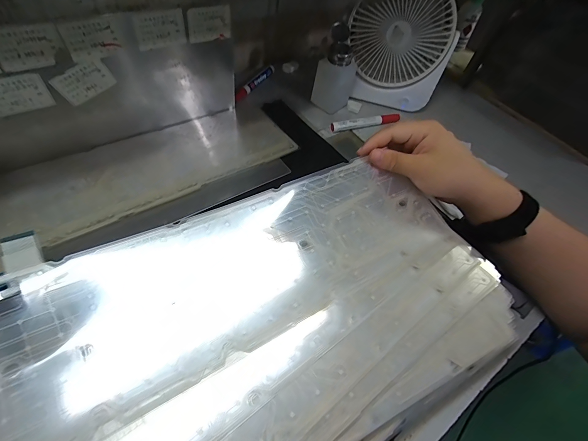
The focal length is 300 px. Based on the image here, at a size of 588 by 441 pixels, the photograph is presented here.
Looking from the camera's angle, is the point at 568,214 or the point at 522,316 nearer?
the point at 522,316

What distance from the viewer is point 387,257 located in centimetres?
30.1

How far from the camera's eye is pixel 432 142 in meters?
0.312

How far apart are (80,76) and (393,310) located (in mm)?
429

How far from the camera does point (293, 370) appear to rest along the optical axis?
0.229 m

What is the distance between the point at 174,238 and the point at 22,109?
0.852 feet

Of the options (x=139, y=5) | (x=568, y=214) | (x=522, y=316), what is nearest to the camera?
(x=139, y=5)

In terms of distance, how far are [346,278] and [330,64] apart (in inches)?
15.18

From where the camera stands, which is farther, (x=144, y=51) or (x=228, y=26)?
(x=228, y=26)

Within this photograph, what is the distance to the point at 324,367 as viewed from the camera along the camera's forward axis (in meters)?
0.233

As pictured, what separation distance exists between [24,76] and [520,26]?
2.796 feet

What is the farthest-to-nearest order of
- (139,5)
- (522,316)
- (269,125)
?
(269,125) > (522,316) > (139,5)

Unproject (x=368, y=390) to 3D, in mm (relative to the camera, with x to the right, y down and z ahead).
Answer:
(57, 130, 228)

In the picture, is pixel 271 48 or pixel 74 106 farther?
pixel 271 48

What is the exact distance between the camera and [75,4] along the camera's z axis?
0.202m

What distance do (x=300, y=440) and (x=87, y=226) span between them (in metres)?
0.314

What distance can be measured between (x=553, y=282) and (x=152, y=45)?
54.3cm

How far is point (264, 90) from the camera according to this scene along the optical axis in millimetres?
565

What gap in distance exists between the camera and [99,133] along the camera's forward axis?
1.357 feet

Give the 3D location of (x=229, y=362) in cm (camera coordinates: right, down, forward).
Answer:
(-4.9, 10.8, 22.8)

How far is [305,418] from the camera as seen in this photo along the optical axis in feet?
0.700

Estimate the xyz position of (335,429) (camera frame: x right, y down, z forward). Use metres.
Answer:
(0.029, 0.149, 0.213)

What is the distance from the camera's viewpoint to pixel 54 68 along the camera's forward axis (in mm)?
330
